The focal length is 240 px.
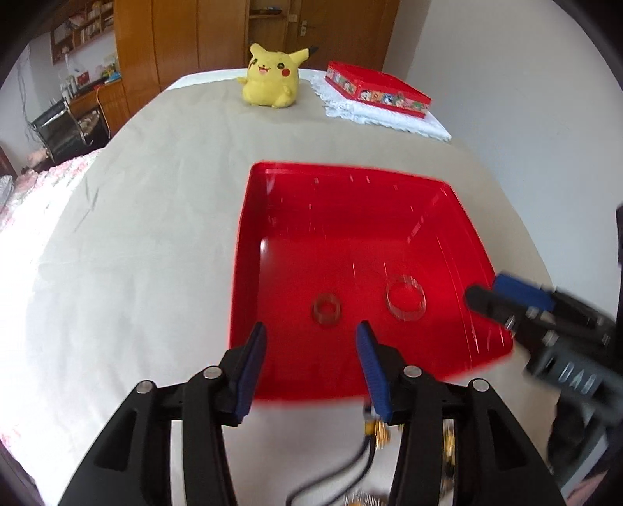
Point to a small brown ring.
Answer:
[326, 310]

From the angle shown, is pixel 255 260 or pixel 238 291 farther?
pixel 255 260

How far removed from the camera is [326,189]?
28.0 cm

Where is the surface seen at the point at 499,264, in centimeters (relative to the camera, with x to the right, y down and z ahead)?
(31.1, -0.1, 30.5)

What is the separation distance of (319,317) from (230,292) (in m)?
0.09

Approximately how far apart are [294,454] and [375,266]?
213 mm

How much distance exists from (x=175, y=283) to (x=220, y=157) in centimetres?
22.4

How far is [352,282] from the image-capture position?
9.96 inches

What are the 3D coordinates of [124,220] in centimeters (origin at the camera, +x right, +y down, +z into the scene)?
(-26.2, -6.3, 25.5)

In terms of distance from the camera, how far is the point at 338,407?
0.18m

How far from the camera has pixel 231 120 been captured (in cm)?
41.1

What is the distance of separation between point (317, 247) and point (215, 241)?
118mm

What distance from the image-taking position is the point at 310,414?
0.590 ft

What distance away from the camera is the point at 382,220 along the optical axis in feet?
1.00

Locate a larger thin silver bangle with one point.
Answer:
(405, 303)

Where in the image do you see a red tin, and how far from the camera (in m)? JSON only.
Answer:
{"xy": [377, 93], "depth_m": 0.458}

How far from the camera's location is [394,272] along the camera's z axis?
0.27 m

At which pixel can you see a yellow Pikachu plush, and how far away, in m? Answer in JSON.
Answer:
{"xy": [270, 81], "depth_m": 0.386}

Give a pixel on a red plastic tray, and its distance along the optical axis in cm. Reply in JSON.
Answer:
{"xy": [249, 249], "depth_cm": 21.3}

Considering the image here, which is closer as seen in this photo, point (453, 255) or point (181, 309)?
point (181, 309)

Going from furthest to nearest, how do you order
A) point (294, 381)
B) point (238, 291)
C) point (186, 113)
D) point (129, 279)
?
point (186, 113), point (129, 279), point (294, 381), point (238, 291)

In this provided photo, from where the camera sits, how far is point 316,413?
7.12 inches
